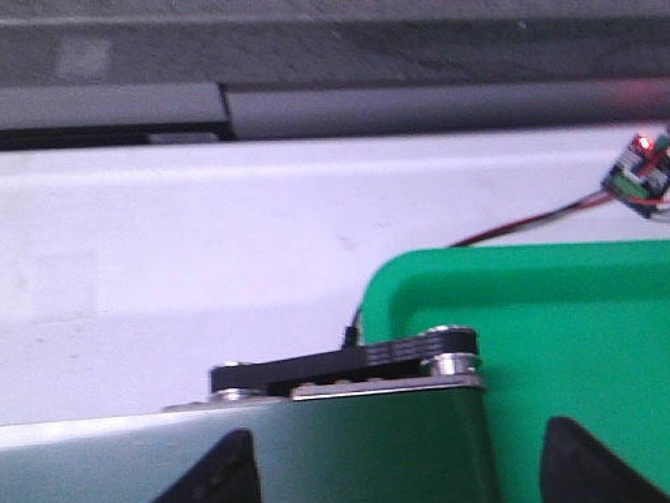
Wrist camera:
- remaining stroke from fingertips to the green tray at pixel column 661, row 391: 20.3 centimeters
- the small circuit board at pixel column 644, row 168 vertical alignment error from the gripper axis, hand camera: 0.7 centimeters up
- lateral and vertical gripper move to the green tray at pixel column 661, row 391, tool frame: 14.0 centimeters to the right / 9.6 centimeters down
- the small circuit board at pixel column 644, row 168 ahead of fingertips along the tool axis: 30.0 centimeters
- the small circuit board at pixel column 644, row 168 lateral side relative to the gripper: right
